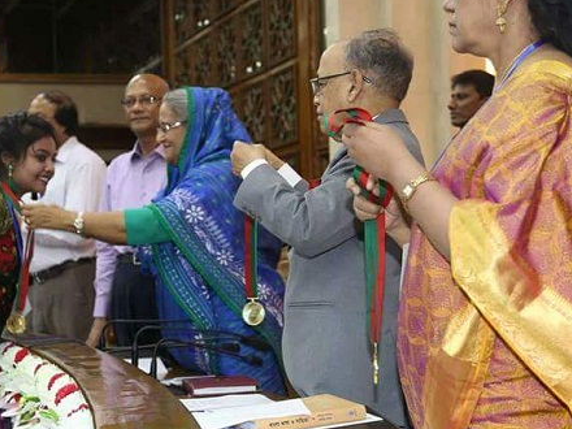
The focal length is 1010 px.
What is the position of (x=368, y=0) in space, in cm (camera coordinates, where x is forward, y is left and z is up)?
(531, -43, 111)

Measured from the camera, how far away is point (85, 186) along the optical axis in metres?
4.07

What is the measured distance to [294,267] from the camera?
7.41 feet

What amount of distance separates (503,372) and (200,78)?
6668 millimetres

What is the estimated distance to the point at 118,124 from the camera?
8.99 meters

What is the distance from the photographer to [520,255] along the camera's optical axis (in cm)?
146

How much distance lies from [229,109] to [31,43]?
7.17 meters

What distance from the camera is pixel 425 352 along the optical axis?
1.55m

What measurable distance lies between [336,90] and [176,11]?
6404 mm

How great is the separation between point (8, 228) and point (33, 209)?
98mm

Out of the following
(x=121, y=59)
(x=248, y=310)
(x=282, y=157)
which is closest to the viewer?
(x=248, y=310)

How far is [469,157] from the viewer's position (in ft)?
5.06

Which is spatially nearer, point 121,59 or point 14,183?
point 14,183

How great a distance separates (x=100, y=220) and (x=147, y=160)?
116 cm

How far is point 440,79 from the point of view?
4.97m

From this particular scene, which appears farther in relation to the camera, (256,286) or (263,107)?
(263,107)

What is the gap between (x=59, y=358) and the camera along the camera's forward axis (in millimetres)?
2377

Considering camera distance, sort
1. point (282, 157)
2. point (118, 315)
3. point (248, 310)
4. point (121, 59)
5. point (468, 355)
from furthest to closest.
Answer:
point (121, 59), point (282, 157), point (118, 315), point (248, 310), point (468, 355)

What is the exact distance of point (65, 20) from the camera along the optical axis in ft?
32.1

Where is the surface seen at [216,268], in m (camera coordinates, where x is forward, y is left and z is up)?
(2.73, 0.19, -0.15)

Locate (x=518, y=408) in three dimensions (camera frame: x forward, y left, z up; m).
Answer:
(1.47, -0.33, -0.28)

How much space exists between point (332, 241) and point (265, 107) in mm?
4784

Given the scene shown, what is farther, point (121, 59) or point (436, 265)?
point (121, 59)
